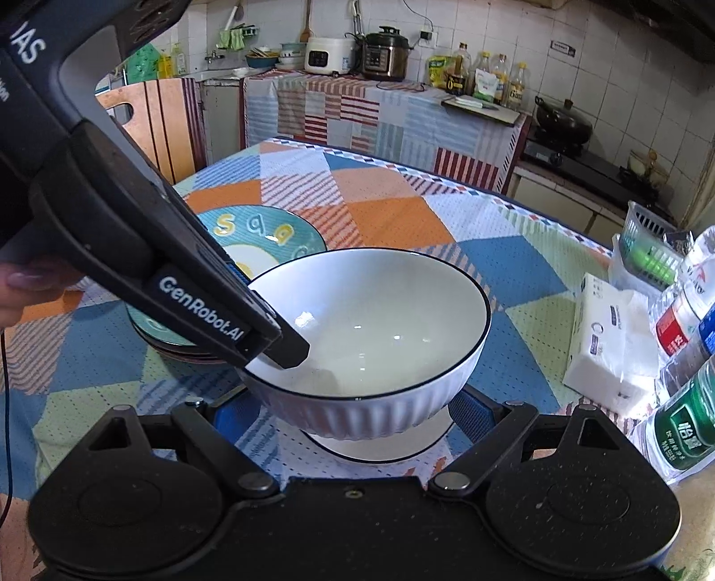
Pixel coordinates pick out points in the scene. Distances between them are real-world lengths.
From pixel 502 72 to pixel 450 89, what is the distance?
0.273 m

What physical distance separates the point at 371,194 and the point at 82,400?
0.472m

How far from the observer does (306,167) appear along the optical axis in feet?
1.833

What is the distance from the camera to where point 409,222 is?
44.7 cm

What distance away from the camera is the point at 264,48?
1.508 m

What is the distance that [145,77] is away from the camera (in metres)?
1.558

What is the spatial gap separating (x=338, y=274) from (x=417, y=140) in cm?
125.0

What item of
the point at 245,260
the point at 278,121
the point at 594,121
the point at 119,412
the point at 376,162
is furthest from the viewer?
the point at 278,121

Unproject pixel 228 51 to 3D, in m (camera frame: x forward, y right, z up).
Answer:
(1.649, -0.856, 1.786)

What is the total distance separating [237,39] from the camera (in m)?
1.462

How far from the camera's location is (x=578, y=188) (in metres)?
0.988

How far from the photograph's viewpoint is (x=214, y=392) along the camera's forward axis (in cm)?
25.9

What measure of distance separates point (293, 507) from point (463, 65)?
1661 millimetres

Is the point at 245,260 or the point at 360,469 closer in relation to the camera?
the point at 360,469

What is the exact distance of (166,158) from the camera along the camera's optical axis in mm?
628

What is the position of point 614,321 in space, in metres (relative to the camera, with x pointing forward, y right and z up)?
(0.258, 0.262, -0.010)

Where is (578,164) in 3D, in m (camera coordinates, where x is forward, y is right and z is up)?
(0.954, 0.850, 0.554)

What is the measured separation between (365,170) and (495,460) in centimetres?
57.2

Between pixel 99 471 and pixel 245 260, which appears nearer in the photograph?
pixel 99 471

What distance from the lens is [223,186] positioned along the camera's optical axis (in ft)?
1.661

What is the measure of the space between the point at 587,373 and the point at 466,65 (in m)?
1.505

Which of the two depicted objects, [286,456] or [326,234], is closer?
[286,456]

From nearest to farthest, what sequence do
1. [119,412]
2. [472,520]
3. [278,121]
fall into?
[472,520], [119,412], [278,121]
